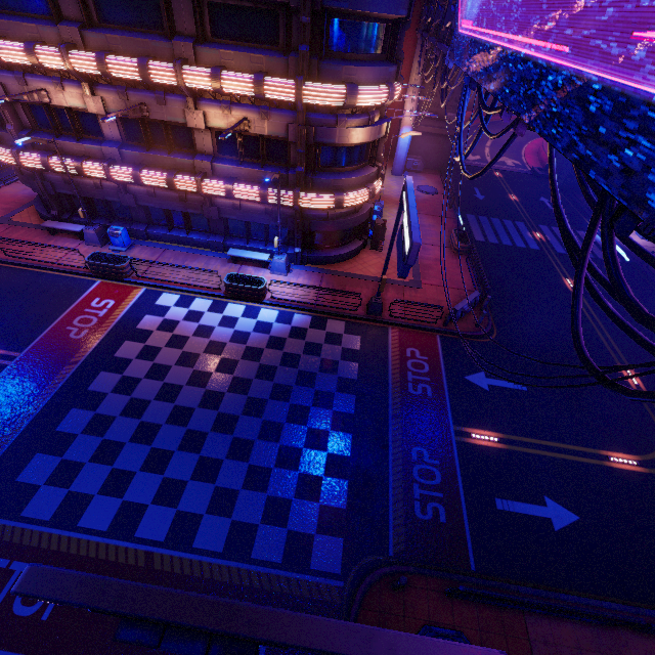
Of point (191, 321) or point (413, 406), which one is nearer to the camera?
point (413, 406)

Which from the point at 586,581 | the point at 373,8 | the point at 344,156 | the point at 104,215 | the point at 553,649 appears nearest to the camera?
the point at 553,649

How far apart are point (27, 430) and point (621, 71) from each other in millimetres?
17656

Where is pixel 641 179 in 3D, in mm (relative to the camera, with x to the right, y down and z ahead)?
(2991, -1410, 3123)

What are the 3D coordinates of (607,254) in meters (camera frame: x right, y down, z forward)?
(3.29, -0.86, 3.84)

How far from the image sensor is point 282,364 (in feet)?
49.9

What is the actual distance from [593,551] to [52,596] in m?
14.7

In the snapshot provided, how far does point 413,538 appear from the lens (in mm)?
10680

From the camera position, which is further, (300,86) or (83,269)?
(83,269)

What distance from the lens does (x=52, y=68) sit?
14.8 metres

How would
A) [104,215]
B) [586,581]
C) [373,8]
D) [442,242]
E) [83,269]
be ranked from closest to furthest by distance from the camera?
[586,581]
[373,8]
[83,269]
[104,215]
[442,242]

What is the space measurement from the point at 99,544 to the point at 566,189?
151 feet

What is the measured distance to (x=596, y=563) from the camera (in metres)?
10.7

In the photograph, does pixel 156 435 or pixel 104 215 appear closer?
pixel 156 435

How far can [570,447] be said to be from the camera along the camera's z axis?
13.5 m

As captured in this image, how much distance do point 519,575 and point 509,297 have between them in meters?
15.2

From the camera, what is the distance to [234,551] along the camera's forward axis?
10008 mm

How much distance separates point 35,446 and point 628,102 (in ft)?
55.9

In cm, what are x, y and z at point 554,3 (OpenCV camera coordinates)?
(314, -448, 453)

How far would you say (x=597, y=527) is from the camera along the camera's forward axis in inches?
450

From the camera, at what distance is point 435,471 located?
12.3m

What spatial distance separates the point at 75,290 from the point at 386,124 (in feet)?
61.6

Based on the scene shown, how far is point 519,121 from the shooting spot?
20.3 ft
